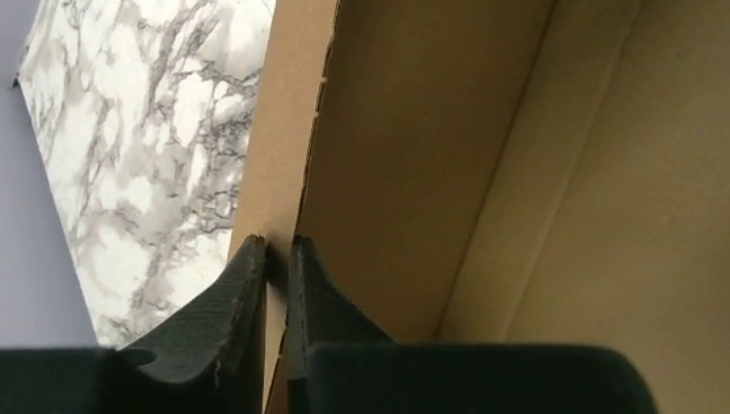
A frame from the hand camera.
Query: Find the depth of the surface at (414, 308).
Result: Somewhere near 0.246 m.
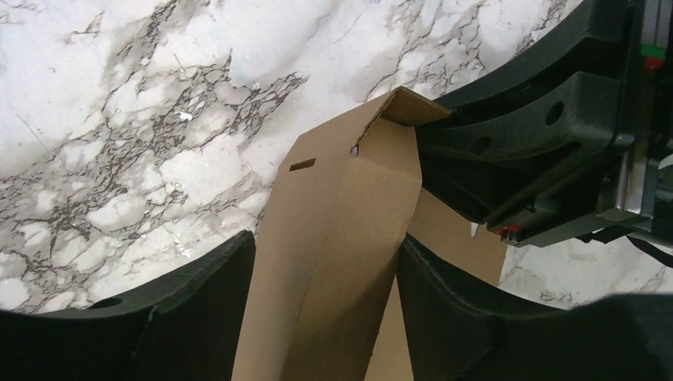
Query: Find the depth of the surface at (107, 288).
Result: Somewhere near 0.243 m.
